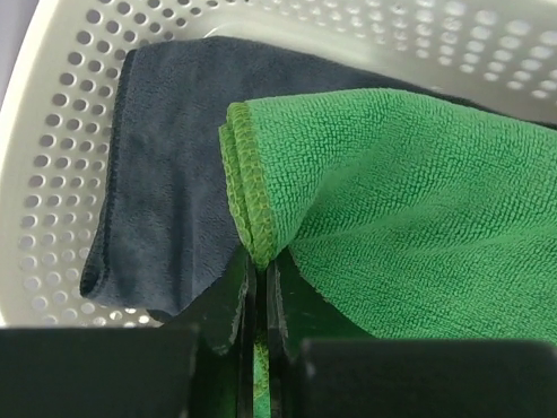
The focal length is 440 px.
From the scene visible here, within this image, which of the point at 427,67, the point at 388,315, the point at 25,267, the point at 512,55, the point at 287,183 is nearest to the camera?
the point at 287,183

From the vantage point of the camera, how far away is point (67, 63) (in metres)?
0.216

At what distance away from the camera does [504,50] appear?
0.172 metres

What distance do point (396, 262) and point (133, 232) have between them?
0.511ft

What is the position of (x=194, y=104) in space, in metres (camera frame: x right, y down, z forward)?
(-0.047, -0.059, 0.245)

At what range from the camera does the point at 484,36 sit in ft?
0.558

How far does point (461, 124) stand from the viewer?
0.132 m

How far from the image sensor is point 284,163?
11.1 centimetres

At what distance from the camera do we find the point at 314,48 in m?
0.231

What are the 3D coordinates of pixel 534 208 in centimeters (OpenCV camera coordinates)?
(8.0, 0.0, 13.9)

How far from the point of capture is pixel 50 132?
8.82 inches

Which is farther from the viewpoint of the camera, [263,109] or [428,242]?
[428,242]

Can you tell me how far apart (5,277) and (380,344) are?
24.5 centimetres

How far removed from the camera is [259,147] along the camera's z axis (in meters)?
0.110

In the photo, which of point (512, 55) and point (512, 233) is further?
point (512, 55)

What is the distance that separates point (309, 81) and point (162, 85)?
80 mm

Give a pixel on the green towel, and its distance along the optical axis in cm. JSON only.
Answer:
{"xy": [443, 216], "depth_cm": 13.8}

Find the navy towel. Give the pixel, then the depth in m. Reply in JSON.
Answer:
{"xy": [162, 172], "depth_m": 0.250}
